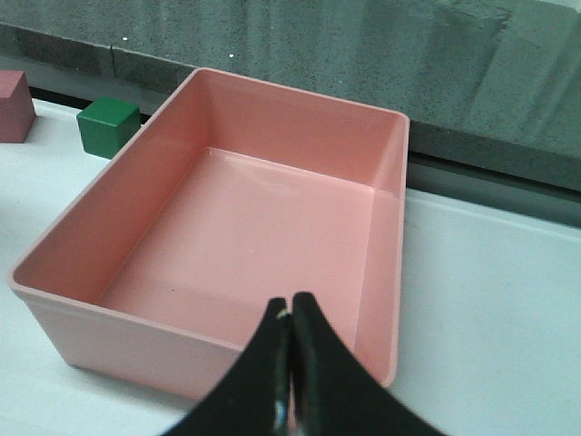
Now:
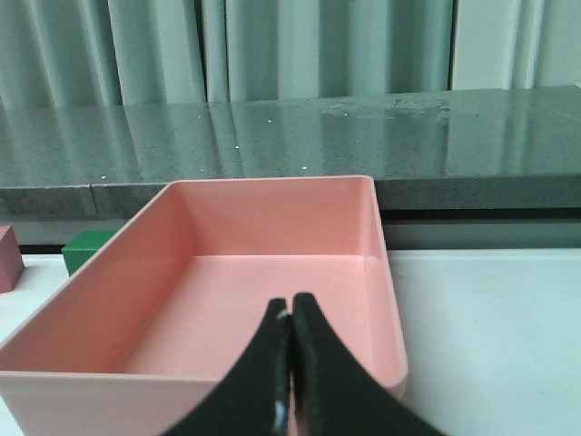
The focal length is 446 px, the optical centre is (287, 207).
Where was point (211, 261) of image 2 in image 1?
[225, 157]
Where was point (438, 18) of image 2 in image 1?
out of view
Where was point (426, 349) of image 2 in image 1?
[409, 305]
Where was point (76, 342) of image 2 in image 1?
[92, 243]
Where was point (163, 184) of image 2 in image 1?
[189, 68]
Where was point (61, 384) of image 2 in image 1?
[82, 310]
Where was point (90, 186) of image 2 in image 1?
[110, 48]
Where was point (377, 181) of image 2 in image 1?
[412, 121]
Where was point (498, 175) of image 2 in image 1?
[536, 146]
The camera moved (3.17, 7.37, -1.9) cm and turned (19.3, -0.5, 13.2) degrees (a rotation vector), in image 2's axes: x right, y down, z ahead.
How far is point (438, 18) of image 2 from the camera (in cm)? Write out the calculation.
Match in image 1: out of view, so can't triangulate
Estimated depth ≈ 102.0 cm
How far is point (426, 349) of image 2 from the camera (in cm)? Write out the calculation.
Match in image 1: (409, 305)
Lens distortion: small
With the camera's turn undone = (409, 305) rotated by (-19.3, 0.5, -13.2) degrees = (470, 443)
Shift in y = 443 − 349 = 94 px
Pixels from centre = 443 − 207 = 236 px
Depth = (focal length × move down − pixels from centre × move ahead) / shift = (446 × 7.37 − 236 × (-1.9)) / 94 = (3287.02 − (-448.4)) / 94 = 3735.42 / 94 = 39.7 cm
